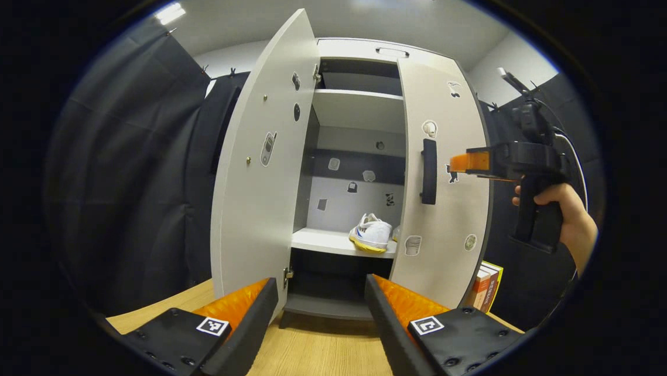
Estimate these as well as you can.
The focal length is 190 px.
<question>I'm trying to figure out how much farther back point (341, 171) is than point (281, 288). Any idea (cm)? A rough figure will do. Reply in plain English.</question>
<answer>Depth difference is 34 cm.</answer>
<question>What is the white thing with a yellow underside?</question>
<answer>It looks like a shoe.</answer>
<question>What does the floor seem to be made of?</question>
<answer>Light wood or wood-look laminate</answer>
<question>Is point (294, 97) nearer the camera than point (345, 102) is? Answer yes or no.</question>
<answer>Yes</answer>
<question>I'm wondering how far point (345, 102) is from the yellow sole at (369, 248). Use cm. A rough figure will do. Reply in plain English.</question>
<answer>I get 47 cm.</answer>
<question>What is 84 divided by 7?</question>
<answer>84 divided by 7 is 12.</answer>
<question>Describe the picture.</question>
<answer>A fisheye view shows a sticker-covered cabinet with one door open and a white shoe inside, with black and orange gripper jaws in front and a hand holding another gripper device on the right.</answer>
<question>How far into the scene is the yellow sole at (369, 248), counting from the camera (cm)? A rough figure will do. Reply in plain English.</question>
<answer>Roughly 36 cm.</answer>
